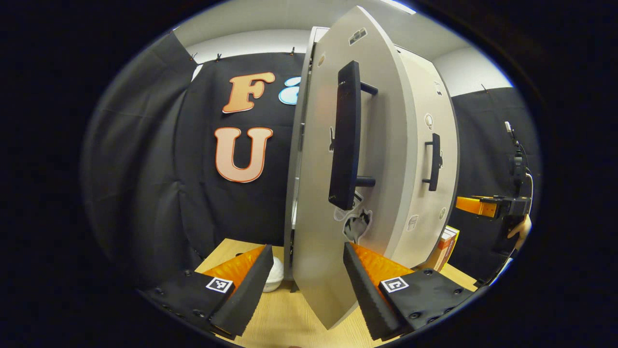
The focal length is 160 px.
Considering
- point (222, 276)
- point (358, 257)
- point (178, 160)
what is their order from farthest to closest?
point (178, 160) > point (358, 257) > point (222, 276)

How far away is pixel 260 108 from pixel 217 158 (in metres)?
0.375

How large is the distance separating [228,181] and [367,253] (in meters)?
0.795

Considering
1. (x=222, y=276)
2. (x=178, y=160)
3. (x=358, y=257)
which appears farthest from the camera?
(x=178, y=160)

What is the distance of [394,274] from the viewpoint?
75 mm

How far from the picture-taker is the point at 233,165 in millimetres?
730

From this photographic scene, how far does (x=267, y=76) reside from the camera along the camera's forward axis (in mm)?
673

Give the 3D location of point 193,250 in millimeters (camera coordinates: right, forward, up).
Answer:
(-784, 733, -573)

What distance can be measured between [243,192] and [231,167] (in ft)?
0.527

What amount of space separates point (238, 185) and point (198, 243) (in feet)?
1.894

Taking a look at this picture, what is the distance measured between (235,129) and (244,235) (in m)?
0.680

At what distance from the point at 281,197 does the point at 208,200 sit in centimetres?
43.5

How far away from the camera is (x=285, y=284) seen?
503mm

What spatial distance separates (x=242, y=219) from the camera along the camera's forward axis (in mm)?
786

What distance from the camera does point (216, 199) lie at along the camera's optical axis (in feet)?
2.478

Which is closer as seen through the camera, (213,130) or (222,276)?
(222,276)

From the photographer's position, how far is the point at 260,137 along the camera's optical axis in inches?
28.31

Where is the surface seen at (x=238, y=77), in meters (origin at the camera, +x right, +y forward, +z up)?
(-0.404, 0.654, 0.657)

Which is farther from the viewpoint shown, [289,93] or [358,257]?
[289,93]

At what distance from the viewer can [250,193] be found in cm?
76.8

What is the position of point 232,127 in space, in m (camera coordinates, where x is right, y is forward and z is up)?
(-0.392, 0.700, 0.292)

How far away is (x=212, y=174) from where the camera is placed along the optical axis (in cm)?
73.2

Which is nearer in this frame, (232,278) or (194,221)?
(232,278)
